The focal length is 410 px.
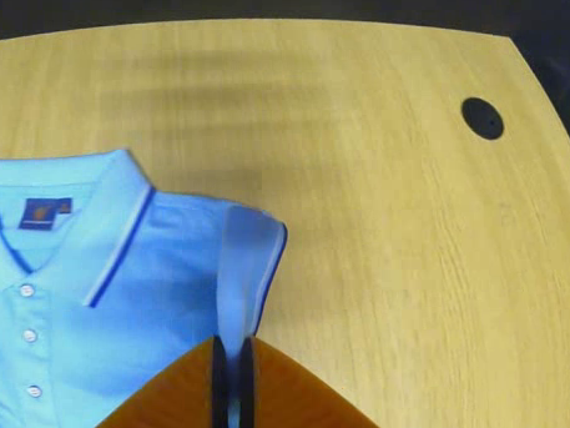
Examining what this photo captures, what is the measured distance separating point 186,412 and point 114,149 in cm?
26.7

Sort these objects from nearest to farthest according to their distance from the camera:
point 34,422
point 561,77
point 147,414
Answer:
point 147,414, point 34,422, point 561,77

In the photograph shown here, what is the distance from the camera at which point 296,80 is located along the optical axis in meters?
0.359

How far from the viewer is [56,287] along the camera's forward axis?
0.798 feet

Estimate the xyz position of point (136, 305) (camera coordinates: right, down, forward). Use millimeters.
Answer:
(-100, 74, 257)

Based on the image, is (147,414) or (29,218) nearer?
(147,414)

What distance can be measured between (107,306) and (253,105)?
225 mm

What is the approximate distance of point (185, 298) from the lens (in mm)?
269

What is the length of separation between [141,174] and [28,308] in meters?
0.146

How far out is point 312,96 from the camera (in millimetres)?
355

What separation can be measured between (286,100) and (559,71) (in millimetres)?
468

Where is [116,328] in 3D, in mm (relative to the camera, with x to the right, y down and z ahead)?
(-112, 93, 248)

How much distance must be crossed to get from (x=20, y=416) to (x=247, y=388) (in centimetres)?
22.5

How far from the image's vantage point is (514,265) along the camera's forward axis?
322mm

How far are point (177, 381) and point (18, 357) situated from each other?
0.198 meters

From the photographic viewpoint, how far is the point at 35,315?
9.26 inches

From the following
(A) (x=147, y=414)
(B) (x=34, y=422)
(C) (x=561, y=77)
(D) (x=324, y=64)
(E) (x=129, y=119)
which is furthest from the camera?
(C) (x=561, y=77)

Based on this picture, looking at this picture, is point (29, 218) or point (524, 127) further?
point (524, 127)

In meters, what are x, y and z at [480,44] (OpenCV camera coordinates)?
(0.266, -0.237, 0.435)

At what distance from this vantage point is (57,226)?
10.35 inches

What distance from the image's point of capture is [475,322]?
29.8cm

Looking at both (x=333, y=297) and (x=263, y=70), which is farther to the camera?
(x=263, y=70)

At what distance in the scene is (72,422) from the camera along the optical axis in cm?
21.4
